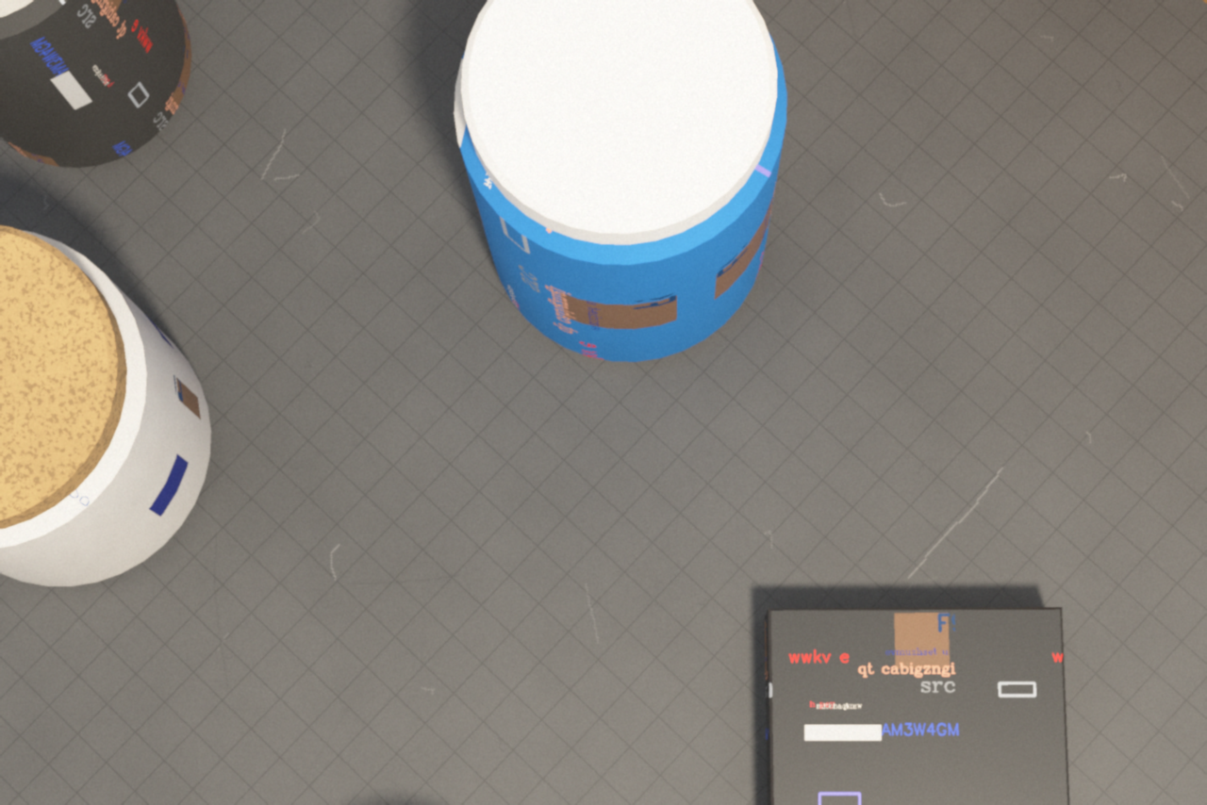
From this vantage point, how far off is pixel column 553, row 590 in centimeters? Leave out the unit.

68.9

Of the jar located at column 623, row 164 and pixel column 228, row 7, which has the smaller depth?

jar located at column 623, row 164

What's the camera's distance to pixel column 317, row 375 in centimeters? Leave out the unit.

70.4

What's the camera's distance to pixel column 986, row 639 in centimeters? Leave out the unit.

65.6

distance from camera to pixel column 132, row 583 in centimeters? Leave out the unit.

69.3

What's the depth to pixel column 176, row 363 in centimeters? Leave out the unit.

66.3

i need the depth for pixel column 487, row 330
In centimeters, please. Leave out the unit.

70.6

